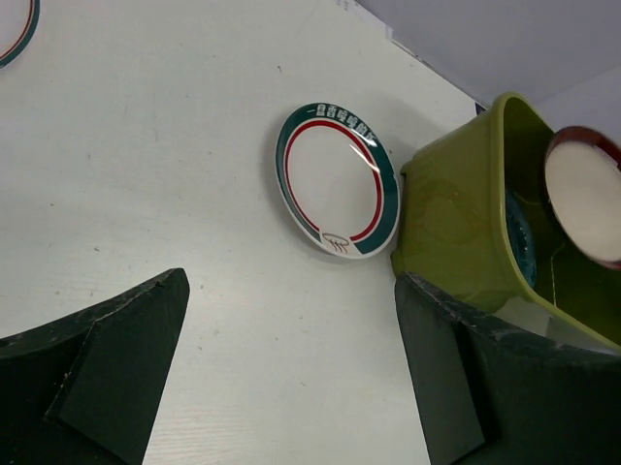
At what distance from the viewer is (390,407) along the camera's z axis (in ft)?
1.50

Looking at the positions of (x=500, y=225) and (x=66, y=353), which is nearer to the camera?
(x=66, y=353)

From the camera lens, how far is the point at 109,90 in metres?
0.34

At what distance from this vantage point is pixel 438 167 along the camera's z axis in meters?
0.49

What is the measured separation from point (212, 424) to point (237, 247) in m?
0.16

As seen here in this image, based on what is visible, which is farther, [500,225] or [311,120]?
[311,120]

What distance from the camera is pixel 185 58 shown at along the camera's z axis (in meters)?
0.40

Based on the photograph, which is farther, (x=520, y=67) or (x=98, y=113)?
(x=520, y=67)

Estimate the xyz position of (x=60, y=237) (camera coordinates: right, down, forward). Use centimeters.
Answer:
(-19.0, 0.1, 29.6)

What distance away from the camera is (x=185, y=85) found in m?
0.39

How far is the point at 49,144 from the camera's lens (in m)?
0.30

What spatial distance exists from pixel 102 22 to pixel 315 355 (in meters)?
0.39

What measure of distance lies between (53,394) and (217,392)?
0.29m

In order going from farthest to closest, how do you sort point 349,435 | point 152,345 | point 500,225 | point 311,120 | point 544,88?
point 544,88 > point 311,120 > point 349,435 > point 500,225 > point 152,345

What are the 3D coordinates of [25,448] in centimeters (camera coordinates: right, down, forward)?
(-5.1, 3.9, 6.9)

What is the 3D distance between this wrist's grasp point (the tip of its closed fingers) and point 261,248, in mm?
255

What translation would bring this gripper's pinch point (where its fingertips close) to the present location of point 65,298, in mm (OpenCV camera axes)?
(-176, 31, 139)

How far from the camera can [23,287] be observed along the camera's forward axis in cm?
27.5

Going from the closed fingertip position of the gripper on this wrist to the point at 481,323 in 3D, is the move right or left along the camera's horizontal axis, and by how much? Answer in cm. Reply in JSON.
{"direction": "right", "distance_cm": 4.8}

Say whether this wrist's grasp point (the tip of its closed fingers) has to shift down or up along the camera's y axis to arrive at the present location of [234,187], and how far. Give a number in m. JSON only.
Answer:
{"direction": "up", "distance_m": 0.068}

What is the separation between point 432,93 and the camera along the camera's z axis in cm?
68.7

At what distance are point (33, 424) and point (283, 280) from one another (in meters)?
0.34

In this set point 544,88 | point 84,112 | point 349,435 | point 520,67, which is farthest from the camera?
point 544,88

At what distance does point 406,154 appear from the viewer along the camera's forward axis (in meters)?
0.59

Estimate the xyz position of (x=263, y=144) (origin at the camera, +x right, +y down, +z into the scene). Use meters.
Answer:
(-0.045, -0.104, 0.433)

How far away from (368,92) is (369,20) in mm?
159

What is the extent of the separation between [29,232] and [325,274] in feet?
0.94
